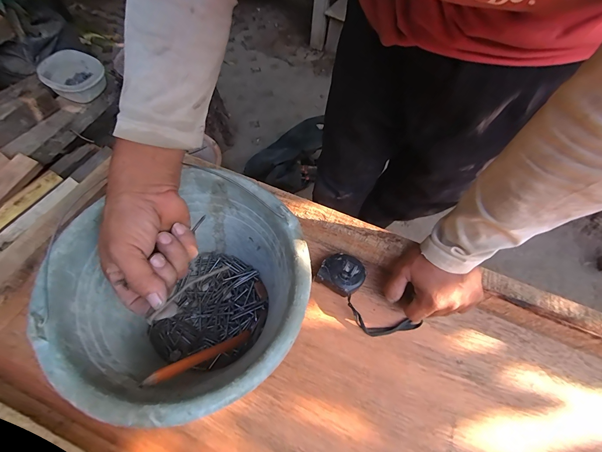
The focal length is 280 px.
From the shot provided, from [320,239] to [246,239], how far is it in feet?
0.428

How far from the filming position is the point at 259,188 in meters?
0.325

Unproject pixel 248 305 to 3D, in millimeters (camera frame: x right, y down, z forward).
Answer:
(-74, 111, 394)

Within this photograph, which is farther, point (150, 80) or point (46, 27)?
point (46, 27)

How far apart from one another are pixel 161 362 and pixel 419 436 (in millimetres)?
336

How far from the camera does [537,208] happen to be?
0.272 metres

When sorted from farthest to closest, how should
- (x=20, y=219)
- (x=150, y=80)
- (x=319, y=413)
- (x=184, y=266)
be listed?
1. (x=20, y=219)
2. (x=319, y=413)
3. (x=184, y=266)
4. (x=150, y=80)

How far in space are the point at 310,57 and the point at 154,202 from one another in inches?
65.35

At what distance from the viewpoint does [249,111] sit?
1.345 metres

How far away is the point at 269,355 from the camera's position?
0.780 feet

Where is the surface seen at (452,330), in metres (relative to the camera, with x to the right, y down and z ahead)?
(0.225, 0.155, 0.416)

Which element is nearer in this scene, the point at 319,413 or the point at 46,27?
the point at 319,413

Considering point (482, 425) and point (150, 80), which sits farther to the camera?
point (482, 425)

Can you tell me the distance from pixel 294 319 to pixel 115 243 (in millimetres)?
172

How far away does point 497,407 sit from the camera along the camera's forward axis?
37.1cm

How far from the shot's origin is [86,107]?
37.44 inches

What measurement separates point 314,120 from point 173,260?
3.151 feet

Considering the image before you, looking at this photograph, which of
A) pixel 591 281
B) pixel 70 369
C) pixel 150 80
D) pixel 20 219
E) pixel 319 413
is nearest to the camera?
pixel 70 369

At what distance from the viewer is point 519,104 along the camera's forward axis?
1.311ft

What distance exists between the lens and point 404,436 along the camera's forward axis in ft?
1.146

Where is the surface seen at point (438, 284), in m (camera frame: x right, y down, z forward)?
(0.179, 0.076, 0.363)

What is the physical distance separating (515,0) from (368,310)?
0.369 metres

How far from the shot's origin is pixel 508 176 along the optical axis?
0.276 meters
